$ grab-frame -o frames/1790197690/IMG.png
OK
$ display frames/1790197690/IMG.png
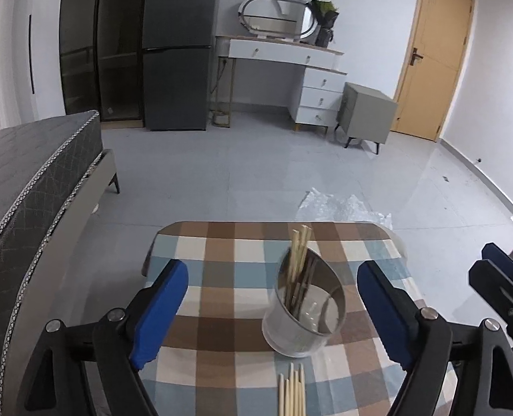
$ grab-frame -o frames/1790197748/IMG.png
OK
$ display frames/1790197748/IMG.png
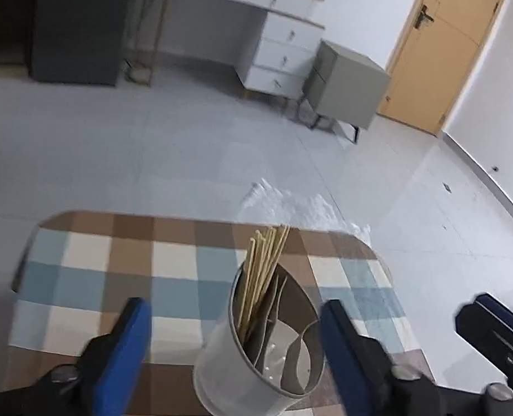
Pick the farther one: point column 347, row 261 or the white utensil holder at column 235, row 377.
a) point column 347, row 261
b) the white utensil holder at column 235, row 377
a) point column 347, row 261
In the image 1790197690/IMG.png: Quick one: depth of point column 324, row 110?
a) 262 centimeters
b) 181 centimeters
b) 181 centimeters
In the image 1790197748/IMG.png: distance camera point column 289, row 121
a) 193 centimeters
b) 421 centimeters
a) 193 centimeters
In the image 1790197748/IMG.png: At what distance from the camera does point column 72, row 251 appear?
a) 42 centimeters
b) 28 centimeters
a) 42 centimeters
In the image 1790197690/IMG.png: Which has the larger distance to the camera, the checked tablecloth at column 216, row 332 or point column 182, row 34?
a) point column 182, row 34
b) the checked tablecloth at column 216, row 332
a) point column 182, row 34
